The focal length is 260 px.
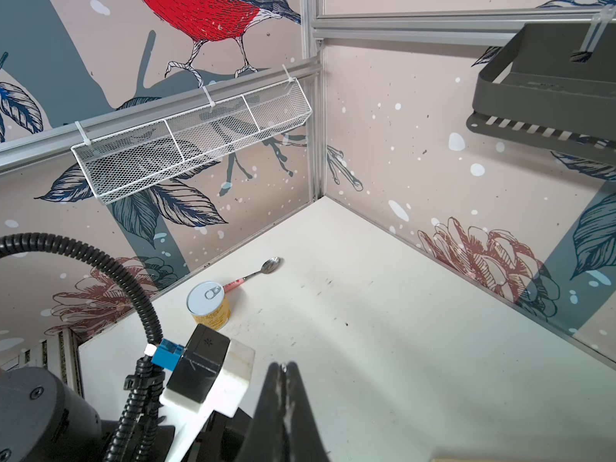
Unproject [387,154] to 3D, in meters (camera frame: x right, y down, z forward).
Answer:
(0.185, -0.170, 0.641)

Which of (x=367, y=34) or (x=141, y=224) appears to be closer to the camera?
(x=367, y=34)

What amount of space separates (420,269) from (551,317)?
22.8cm

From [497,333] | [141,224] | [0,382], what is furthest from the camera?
[141,224]

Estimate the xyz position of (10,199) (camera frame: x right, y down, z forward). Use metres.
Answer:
(-0.484, -0.047, 0.373)

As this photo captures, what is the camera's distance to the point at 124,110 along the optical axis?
39.2 centimetres

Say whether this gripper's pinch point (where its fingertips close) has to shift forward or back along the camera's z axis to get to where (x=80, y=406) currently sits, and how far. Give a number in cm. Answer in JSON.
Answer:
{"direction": "forward", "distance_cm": 5.5}

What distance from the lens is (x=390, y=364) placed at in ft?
1.532

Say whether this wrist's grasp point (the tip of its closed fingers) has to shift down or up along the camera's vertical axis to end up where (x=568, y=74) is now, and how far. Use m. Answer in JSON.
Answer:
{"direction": "up", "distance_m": 0.227}

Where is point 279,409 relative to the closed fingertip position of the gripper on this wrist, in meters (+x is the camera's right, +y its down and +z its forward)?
(0.001, -0.004, -0.024)

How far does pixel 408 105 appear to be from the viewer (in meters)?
0.551

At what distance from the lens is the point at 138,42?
40.6cm

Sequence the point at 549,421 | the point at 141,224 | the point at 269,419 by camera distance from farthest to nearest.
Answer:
the point at 141,224 → the point at 549,421 → the point at 269,419

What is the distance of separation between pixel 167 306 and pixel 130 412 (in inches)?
17.94

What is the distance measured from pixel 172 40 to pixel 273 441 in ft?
1.888

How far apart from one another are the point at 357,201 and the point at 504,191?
13.68 inches

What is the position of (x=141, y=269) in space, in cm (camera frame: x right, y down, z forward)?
(-39.7, 8.5, 58.1)

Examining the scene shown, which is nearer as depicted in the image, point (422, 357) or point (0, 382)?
point (0, 382)

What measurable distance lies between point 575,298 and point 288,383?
0.624m

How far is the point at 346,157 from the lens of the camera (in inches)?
28.99

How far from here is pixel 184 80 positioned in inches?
18.84

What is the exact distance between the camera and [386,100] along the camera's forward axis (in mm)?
579

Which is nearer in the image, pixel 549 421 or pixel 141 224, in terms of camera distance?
pixel 549 421

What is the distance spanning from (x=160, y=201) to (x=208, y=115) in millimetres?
208

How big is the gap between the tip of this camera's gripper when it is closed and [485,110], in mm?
359

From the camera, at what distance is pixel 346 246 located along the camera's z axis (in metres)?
0.668

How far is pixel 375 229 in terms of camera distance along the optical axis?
27.95 inches
